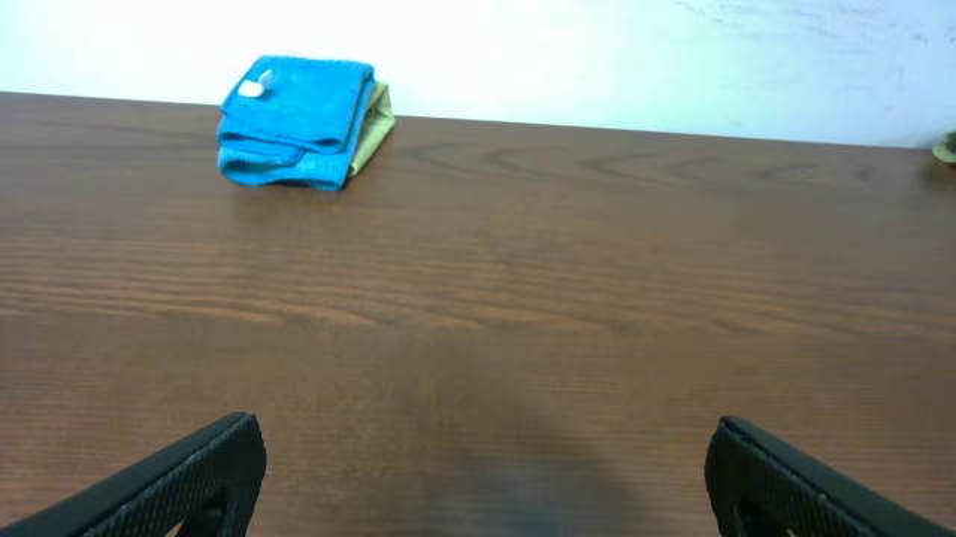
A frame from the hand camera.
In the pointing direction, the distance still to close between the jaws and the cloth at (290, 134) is 0.370 metres.
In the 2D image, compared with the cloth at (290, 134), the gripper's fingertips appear lower.
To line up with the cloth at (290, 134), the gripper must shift left.
